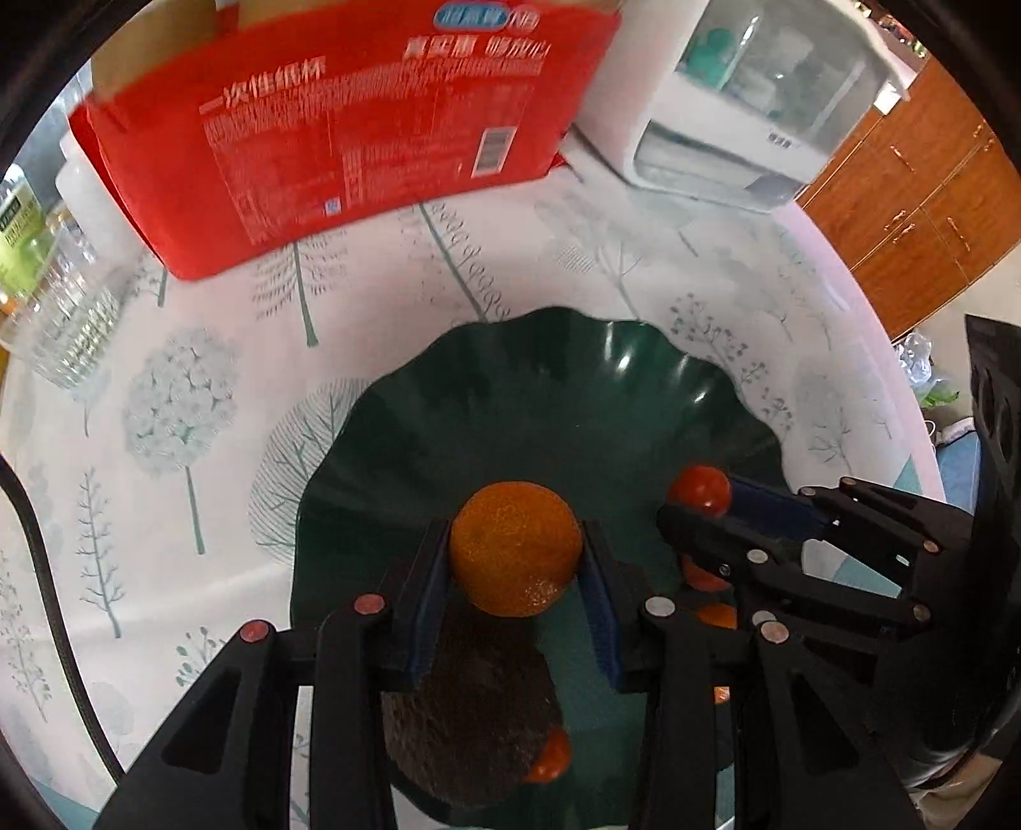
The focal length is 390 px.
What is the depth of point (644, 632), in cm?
7.2
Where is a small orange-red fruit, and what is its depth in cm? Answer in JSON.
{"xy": [552, 758], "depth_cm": 10.9}
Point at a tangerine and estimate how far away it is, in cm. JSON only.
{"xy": [515, 548], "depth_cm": 9.7}
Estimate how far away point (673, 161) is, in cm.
24.8
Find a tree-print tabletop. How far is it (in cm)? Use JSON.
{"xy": [211, 408], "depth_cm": 15.3}
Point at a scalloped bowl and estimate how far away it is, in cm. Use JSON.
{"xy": [575, 396], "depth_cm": 17.6}
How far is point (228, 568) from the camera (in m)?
0.133
